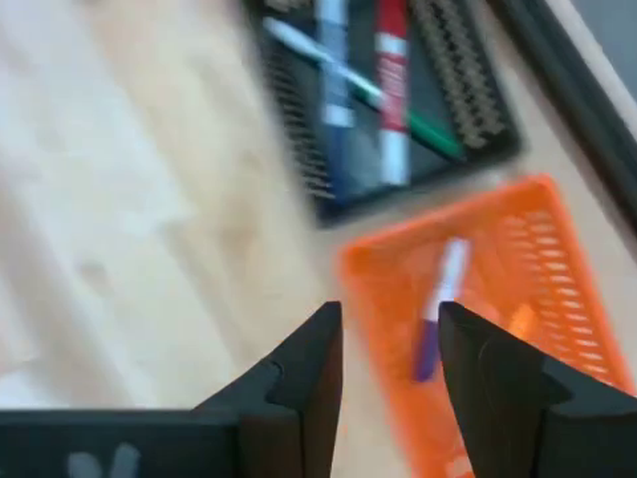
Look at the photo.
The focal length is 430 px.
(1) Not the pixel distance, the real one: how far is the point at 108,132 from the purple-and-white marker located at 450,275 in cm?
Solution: Roughly 23.2 cm.
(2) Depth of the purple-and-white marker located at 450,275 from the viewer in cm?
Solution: Roughly 25.0 cm.
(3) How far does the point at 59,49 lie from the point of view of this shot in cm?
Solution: Roughly 28.7 cm.
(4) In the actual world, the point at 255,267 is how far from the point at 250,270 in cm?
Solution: Roughly 0.4 cm.
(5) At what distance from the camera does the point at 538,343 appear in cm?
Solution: Roughly 24.6 cm.
